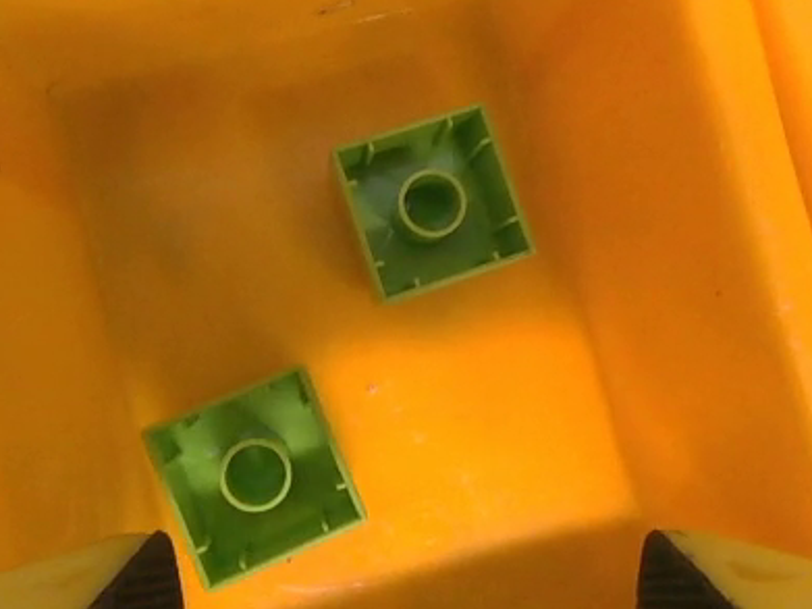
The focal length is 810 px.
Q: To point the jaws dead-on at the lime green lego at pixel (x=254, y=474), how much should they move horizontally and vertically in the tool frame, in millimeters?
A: left: 28 millimeters, down: 27 millimeters
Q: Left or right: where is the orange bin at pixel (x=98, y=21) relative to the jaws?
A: left
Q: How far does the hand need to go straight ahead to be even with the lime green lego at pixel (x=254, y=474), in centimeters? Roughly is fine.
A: 5 centimeters
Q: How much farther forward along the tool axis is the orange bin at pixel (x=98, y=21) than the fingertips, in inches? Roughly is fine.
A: 3 inches
